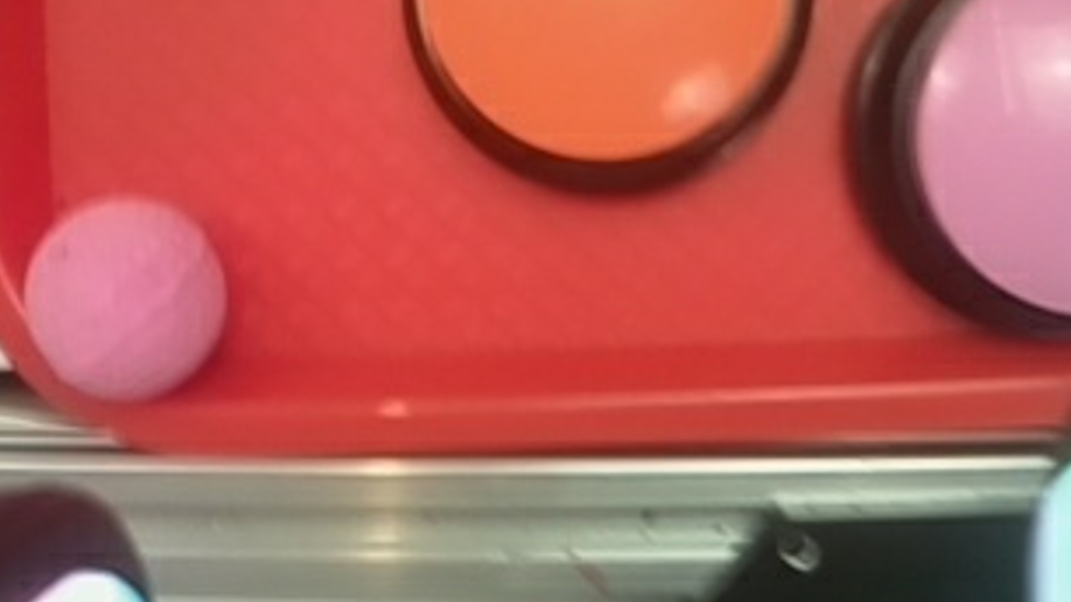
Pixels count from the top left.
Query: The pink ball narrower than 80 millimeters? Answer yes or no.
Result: Yes.
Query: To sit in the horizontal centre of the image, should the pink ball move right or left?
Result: Right.
